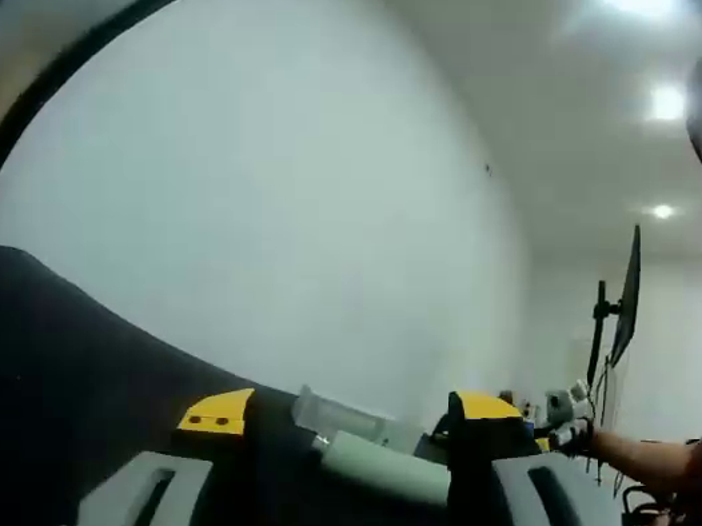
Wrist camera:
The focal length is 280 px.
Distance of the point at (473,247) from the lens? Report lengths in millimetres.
roughly 1418 mm
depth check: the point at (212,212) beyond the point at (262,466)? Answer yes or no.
yes
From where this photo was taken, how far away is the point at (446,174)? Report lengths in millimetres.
roughly 1247 mm
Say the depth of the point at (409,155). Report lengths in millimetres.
roughly 1045 mm
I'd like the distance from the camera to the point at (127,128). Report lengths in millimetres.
roughly 406 mm
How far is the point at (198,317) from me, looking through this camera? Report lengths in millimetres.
roughly 541 mm
